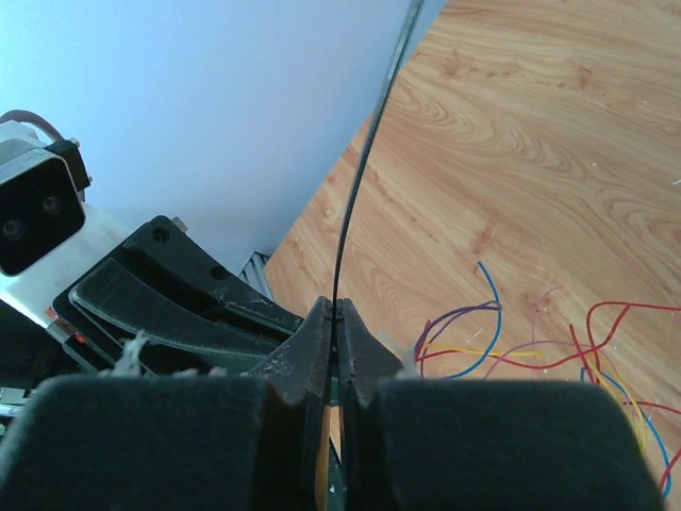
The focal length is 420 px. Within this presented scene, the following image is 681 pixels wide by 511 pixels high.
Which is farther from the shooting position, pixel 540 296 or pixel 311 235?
pixel 311 235

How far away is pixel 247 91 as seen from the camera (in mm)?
604

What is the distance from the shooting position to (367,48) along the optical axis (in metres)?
0.631

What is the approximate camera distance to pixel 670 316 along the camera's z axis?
0.284m

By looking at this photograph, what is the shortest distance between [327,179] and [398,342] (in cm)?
32.6

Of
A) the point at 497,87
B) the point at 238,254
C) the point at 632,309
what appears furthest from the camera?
the point at 238,254

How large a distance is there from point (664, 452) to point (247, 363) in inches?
10.98

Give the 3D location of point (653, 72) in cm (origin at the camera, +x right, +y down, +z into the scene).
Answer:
(26.8, -15.3, 34.8)

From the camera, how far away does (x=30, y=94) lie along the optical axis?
512mm

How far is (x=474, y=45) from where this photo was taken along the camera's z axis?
0.523 m

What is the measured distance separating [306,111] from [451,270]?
36.6cm

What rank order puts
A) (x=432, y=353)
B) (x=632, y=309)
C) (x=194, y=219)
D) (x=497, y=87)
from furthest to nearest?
(x=194, y=219)
(x=497, y=87)
(x=432, y=353)
(x=632, y=309)

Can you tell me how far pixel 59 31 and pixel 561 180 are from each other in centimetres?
58.6

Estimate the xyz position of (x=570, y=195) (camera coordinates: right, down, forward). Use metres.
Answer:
(0.208, -0.051, 0.366)

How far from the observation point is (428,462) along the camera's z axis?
0.105 ft

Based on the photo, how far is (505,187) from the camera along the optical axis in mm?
419

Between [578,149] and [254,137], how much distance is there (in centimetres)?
45.1

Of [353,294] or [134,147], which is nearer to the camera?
[353,294]

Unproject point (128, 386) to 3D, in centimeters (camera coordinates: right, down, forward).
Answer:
(-1.8, 1.2, 3.6)

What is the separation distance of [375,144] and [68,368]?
0.490 m

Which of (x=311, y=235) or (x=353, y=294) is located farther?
(x=311, y=235)

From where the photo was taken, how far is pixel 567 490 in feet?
0.102

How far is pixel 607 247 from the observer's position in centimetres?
33.0
